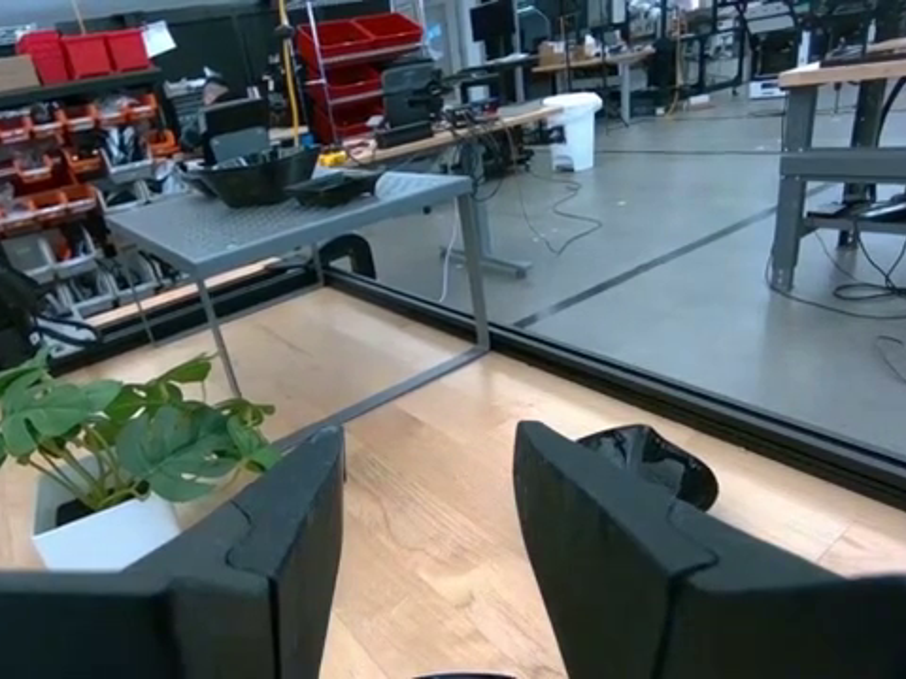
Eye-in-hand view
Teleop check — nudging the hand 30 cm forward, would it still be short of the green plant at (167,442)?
No.
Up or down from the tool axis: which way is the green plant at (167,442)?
Down.
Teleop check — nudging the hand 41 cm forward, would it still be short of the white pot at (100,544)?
No.
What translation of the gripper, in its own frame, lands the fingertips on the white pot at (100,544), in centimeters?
Left by 15.2 cm, then down by 16.0 cm, then forward by 17.1 cm.
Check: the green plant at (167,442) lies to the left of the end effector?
Yes.
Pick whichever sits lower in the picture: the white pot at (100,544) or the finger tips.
The white pot at (100,544).
